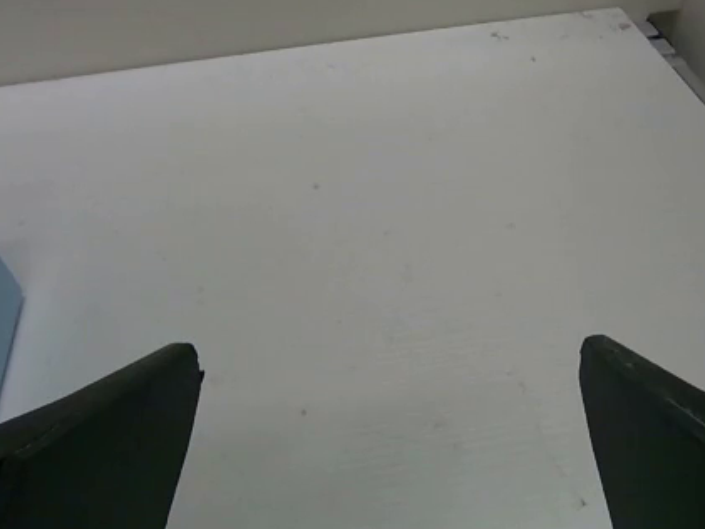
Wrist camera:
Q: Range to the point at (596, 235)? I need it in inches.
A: 13.8 in.
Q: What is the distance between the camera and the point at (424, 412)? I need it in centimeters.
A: 28.8 cm.
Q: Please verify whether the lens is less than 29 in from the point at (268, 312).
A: Yes.
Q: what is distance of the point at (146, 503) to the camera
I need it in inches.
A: 4.8 in.
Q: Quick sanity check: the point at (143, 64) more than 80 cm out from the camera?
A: No.
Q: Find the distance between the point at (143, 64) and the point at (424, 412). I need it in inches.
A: 14.8 in.
